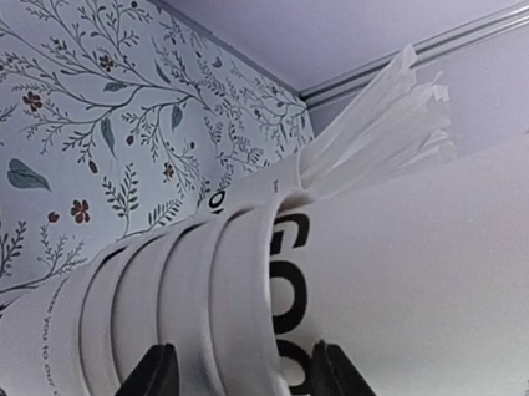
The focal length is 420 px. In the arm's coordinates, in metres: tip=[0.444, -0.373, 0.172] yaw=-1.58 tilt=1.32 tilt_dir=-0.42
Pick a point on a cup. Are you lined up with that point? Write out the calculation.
Cup: at (469, 279)
Where the gripper would land if lowered vertically: (236, 364)
Gap right in the picture ~ 0.005 m
Gap up in the picture ~ 0.010 m
Picture right, in the arm's axes = (cos(yaw), sin(yaw)) = (cos(-1.58), sin(-1.58)) = (-0.009, -1.000)
Picture up, in the arm's axes = (-sin(yaw), cos(yaw)) = (1.000, -0.009)
Move = gap right * picture right + gap up * picture up = 0.005 * (-0.009, -1.000) + 0.010 * (1.000, -0.009) = (0.010, -0.005) m
New position = tip + move = (0.444, -0.373) + (0.010, -0.005) = (0.454, -0.378) m
Distance to move = sqrt(0.010**2 + (-0.005)**2) = 0.011 m
Lined up (within 0.02 m)? 0.011 < 0.02, so yes
